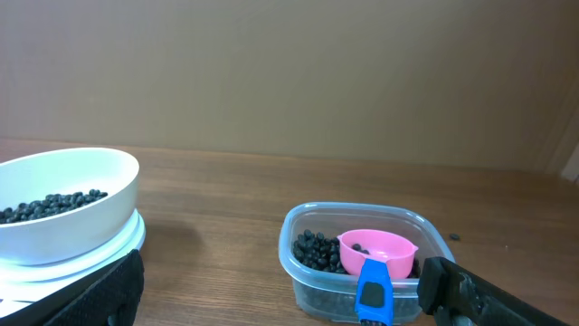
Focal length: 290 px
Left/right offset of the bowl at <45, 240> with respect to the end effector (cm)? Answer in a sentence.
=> The horizontal offset in the image from the tool tip to the bowl at <45, 240> is 21.3 cm to the left.
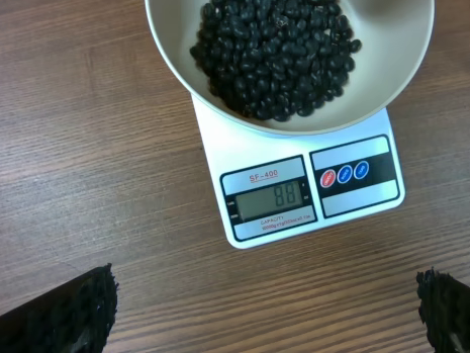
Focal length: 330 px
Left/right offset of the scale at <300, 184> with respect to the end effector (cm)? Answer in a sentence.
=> The horizontal offset in the image from the tool tip to the scale at <300, 184> is 2.0 cm to the right.
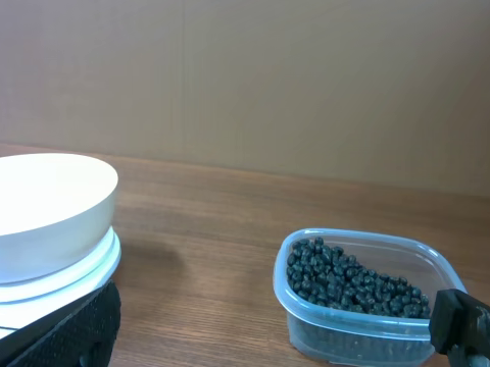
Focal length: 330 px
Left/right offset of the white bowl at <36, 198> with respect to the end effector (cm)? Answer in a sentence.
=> The horizontal offset in the image from the tool tip to the white bowl at <36, 198> is 27.8 cm to the left.
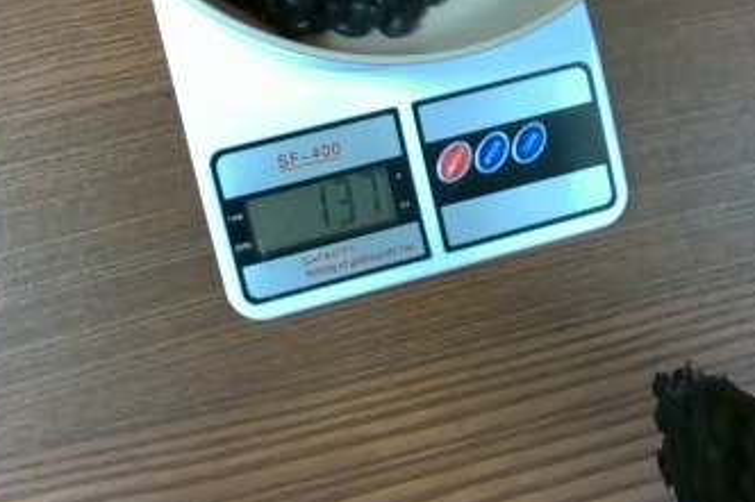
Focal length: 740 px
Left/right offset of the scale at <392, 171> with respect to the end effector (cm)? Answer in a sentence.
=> The horizontal offset in the image from the tool tip to the scale at <392, 171> is 2.0 cm to the right.
